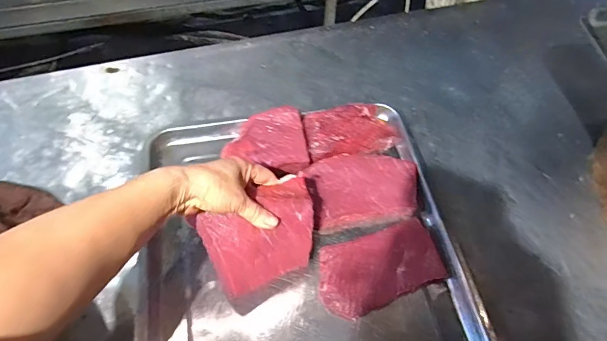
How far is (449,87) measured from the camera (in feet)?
2.218

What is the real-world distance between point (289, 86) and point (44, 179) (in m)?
0.393

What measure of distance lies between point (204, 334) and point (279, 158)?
23.8cm

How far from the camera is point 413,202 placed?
1.752ft

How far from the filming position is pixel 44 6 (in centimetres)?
106.0

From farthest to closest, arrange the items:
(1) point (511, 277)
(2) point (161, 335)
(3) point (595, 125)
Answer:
(3) point (595, 125), (1) point (511, 277), (2) point (161, 335)

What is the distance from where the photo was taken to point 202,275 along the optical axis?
19.53 inches

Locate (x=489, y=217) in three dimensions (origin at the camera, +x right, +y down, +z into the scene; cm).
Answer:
(25.6, 6.5, 55.0)

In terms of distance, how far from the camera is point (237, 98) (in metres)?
0.656

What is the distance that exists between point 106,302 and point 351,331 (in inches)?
11.60

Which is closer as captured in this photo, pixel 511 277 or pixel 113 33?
pixel 511 277

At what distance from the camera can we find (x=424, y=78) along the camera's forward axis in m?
0.686

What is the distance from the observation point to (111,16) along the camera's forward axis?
1.122 metres

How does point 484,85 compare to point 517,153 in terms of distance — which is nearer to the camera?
point 517,153

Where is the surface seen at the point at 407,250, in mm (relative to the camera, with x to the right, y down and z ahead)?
(129, 99, 499)

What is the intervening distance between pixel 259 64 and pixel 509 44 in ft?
1.508

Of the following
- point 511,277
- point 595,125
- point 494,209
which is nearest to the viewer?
point 511,277

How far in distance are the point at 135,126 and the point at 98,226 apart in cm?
34.3

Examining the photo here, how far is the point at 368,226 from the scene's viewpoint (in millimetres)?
533

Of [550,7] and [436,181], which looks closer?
[436,181]

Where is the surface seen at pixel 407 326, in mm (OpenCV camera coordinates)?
(121, 181, 465)

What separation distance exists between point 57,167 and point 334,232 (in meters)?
0.412

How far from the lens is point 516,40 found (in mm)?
739
